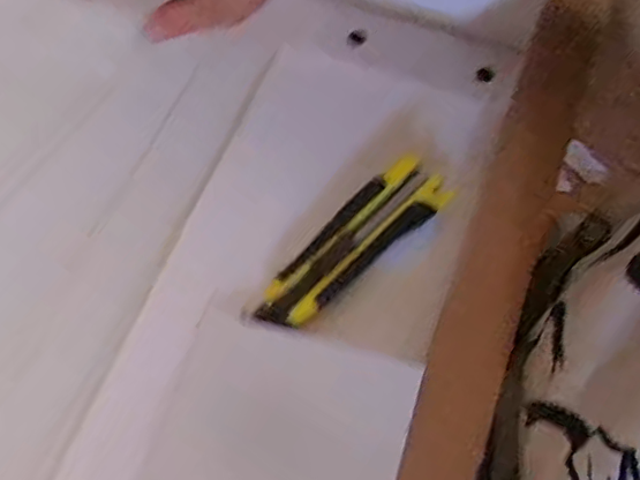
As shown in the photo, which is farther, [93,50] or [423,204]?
[93,50]

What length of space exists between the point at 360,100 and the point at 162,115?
0.148 meters

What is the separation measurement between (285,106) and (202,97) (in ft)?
0.215

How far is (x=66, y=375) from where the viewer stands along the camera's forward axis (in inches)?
20.31

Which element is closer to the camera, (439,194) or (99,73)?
(439,194)

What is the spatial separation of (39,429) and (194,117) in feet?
0.855

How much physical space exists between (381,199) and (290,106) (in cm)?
9.9

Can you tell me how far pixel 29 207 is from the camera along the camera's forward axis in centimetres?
50.0

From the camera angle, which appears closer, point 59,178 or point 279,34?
point 279,34

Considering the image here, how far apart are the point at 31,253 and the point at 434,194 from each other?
1.023 feet

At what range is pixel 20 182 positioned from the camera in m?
0.494

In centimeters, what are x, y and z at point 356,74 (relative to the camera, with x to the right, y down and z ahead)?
(2.3, -10.3, 40.9)

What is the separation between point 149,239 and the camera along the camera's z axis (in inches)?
20.31

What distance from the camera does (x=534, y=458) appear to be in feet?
0.924

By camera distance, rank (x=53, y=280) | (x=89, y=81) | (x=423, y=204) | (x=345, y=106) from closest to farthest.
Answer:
(x=423, y=204) → (x=345, y=106) → (x=89, y=81) → (x=53, y=280)

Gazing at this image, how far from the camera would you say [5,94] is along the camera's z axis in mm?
469

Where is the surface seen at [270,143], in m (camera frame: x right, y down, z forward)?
(-0.033, -0.065, 0.449)

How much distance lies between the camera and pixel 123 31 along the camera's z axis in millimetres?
443

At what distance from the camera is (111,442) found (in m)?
0.373

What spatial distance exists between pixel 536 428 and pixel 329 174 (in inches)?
9.02

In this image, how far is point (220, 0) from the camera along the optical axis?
0.406m

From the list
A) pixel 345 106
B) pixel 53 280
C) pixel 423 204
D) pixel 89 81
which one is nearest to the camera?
pixel 423 204

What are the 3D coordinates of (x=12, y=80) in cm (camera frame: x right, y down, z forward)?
(-21.2, -11.0, 46.6)
